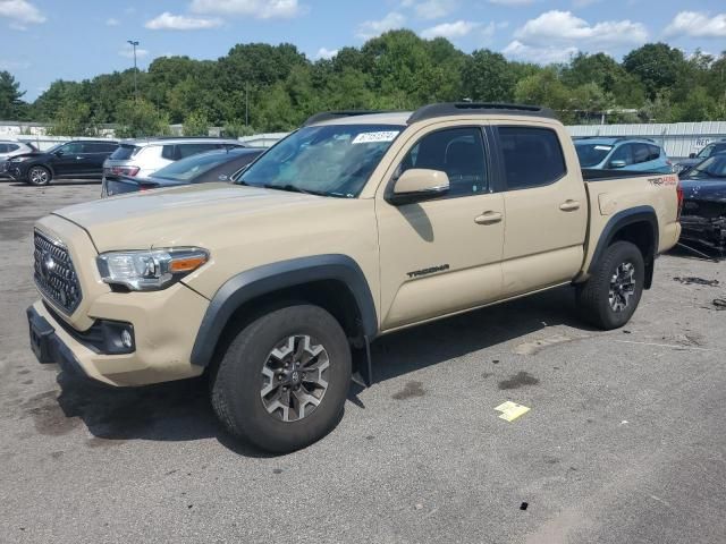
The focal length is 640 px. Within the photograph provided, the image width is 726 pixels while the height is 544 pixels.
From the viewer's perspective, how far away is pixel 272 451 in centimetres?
359

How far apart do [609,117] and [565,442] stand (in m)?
55.5

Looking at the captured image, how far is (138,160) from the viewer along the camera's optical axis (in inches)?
551

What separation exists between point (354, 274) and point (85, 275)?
1.44 m

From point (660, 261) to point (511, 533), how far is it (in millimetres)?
7785

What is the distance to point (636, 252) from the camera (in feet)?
19.4

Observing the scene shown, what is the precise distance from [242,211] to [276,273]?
1.46ft

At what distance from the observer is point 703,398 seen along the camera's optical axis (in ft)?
14.6

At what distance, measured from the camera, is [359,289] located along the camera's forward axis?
12.4ft

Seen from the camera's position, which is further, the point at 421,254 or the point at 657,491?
the point at 421,254

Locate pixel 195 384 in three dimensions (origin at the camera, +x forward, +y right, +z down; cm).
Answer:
(464, -121, 82)

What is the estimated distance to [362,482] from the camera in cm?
337

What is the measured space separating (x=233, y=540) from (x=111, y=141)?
25.3m

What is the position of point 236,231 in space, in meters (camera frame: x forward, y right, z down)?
(3.36, -0.66, -0.21)

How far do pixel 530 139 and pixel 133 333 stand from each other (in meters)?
3.40

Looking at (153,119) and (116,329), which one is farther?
(153,119)

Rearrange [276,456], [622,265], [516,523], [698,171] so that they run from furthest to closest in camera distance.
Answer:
[698,171]
[622,265]
[276,456]
[516,523]

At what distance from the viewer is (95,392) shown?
14.7 feet

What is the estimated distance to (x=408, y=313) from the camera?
4.15 m

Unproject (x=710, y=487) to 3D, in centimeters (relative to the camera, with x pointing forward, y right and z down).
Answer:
(333, 181, 112)

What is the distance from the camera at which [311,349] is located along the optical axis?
144 inches

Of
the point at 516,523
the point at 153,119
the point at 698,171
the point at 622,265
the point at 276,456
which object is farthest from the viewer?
the point at 153,119

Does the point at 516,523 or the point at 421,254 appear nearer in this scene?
the point at 516,523
